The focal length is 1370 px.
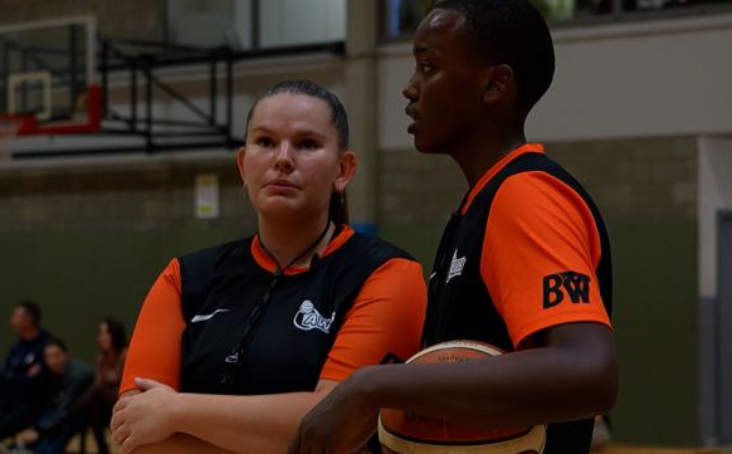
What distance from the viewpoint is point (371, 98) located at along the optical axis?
15504 millimetres

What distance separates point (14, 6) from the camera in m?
18.8

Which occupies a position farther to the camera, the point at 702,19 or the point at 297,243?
the point at 702,19

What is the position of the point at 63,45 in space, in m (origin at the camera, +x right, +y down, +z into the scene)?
(-3.48, -2.08, 15.82)

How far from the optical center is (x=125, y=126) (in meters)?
17.6

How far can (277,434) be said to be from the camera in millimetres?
2670

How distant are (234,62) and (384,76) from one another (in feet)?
7.01

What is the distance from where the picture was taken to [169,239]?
17177mm

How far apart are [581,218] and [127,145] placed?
16.0 m

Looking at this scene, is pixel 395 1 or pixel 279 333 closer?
pixel 279 333

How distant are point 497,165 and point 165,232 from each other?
50.0ft

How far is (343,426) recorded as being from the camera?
6.40ft

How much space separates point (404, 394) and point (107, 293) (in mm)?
16101

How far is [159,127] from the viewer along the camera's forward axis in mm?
17472

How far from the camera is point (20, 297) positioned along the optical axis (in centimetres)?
1838

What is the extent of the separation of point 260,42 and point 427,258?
363 cm

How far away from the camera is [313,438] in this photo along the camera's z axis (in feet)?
6.44

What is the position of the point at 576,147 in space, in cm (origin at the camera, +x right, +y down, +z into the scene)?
(220, -83, 1427)

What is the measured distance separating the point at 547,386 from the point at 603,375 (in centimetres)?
8

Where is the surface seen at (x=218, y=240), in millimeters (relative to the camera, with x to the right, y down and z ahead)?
(-1787, 167, 16620)

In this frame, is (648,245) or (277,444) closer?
(277,444)
